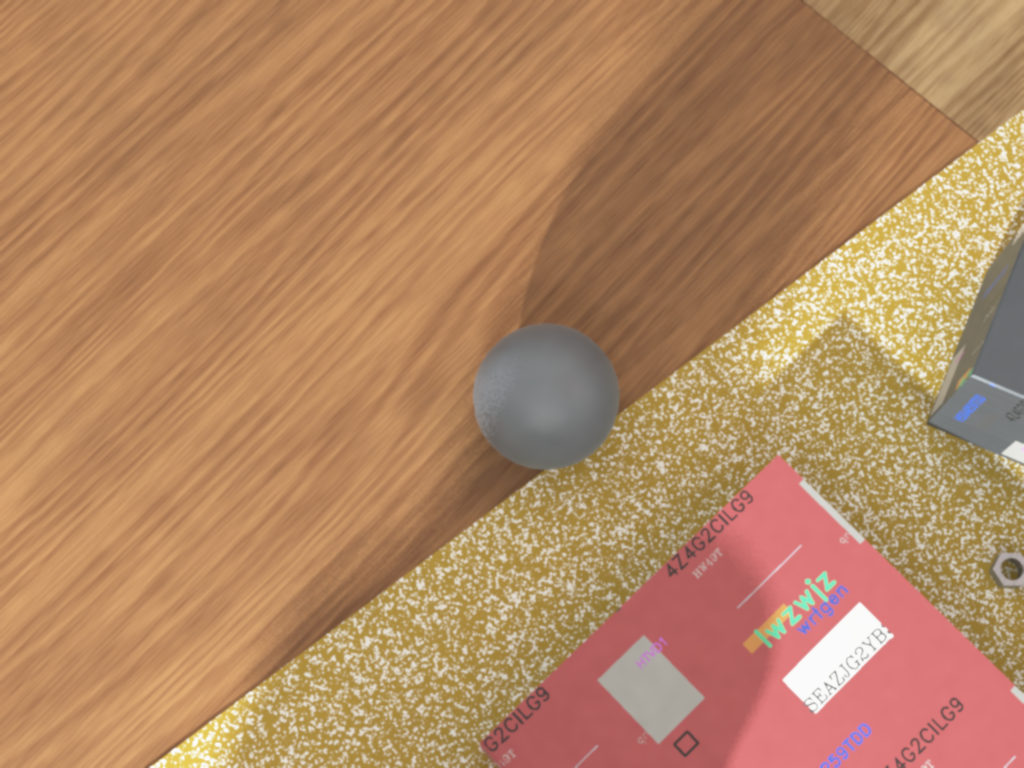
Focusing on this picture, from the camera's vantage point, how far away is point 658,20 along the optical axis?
72.6cm

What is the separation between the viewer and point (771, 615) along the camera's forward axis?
621 mm

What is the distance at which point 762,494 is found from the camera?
63.4 centimetres

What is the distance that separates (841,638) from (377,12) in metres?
0.33

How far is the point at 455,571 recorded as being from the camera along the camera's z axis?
2.155ft

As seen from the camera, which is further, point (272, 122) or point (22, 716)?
point (272, 122)

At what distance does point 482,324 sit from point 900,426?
0.17 m

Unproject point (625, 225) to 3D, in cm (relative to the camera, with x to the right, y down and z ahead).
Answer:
(4.7, -6.6, 69.9)

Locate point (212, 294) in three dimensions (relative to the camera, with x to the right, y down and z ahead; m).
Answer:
(-0.124, -0.037, 0.691)

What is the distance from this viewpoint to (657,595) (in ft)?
2.04

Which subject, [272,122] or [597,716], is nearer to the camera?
[597,716]

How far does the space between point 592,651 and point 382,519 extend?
10.4 centimetres

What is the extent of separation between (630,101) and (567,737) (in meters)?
0.27

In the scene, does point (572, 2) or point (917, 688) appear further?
point (572, 2)

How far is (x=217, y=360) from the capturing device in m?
0.68

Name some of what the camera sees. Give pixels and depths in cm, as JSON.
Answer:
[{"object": "ball", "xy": [546, 396], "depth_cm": 61.9}]

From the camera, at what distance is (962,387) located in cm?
62.0

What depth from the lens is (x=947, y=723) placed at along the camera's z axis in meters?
0.61
